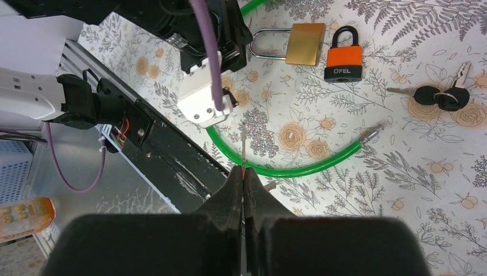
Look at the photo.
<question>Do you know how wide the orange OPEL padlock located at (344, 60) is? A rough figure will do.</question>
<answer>~40 millimetres</answer>
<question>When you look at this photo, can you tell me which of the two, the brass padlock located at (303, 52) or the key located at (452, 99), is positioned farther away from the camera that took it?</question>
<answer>the brass padlock</answer>
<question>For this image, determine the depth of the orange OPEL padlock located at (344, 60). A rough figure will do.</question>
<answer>~313 millimetres</answer>
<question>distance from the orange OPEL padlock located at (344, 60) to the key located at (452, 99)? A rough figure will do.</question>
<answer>~124 millimetres</answer>
